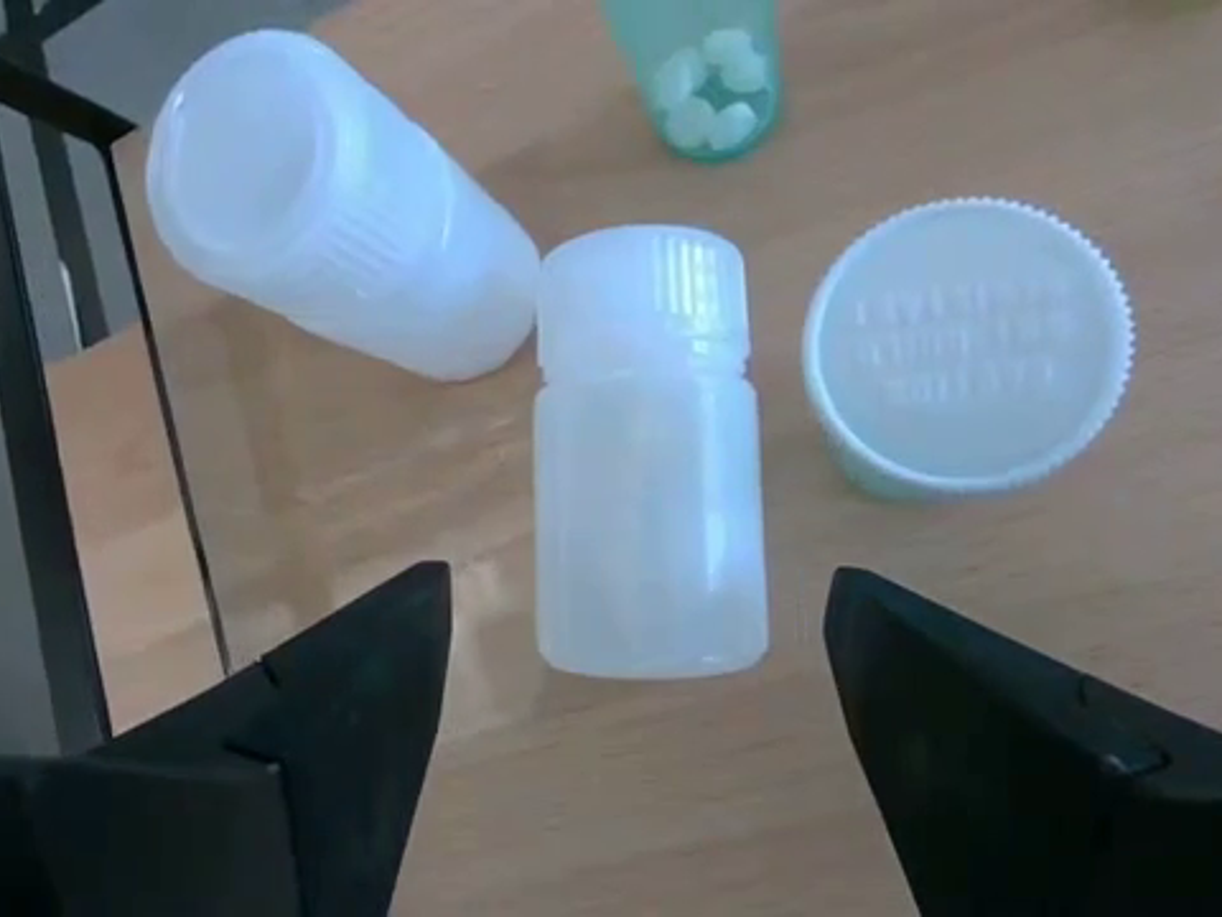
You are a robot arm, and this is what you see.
**Can you estimate how long the white-capped bottle near column 653, row 597 is in centimeters?**
6.0 centimeters

**When you look at this photo, can you tell me which of the two, the white-capped bottle near column 653, row 597 or the white cap near column 971, row 314, is positioned farther away from the camera that took it?**
the white-capped bottle

**In the real world, how wide is the white-capped bottle near column 653, row 597 in centimeters?**
3.0 centimeters

